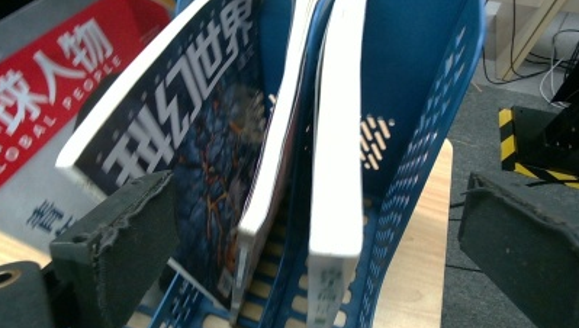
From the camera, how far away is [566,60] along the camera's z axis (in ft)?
4.81

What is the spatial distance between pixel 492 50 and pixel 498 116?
470 millimetres

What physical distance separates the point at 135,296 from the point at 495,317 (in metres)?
1.08

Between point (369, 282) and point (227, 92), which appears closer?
point (227, 92)

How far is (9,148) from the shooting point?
0.19m

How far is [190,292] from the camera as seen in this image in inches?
12.20

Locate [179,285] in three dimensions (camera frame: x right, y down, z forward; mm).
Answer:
(-98, 107, 279)

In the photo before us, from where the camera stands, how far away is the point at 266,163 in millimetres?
124

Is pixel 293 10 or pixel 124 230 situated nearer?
pixel 124 230

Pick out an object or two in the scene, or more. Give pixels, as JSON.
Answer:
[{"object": "rack wall", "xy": [425, 156]}]

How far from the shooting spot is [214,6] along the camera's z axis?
0.664 ft

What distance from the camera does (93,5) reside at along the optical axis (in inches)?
8.46

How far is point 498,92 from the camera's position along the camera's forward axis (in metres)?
1.37

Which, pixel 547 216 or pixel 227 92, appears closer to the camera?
pixel 547 216

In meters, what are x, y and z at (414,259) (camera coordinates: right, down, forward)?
(0.144, 0.110, 0.363)

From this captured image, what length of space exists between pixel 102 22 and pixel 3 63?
0.221 feet

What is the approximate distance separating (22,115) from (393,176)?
12.70 inches

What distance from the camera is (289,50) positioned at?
16.8cm
